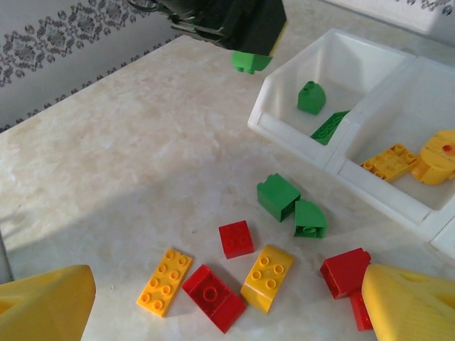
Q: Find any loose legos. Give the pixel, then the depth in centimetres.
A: 236,238, 29.8 cm
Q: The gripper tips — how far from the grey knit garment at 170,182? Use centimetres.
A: I don't see any grey knit garment in this image.
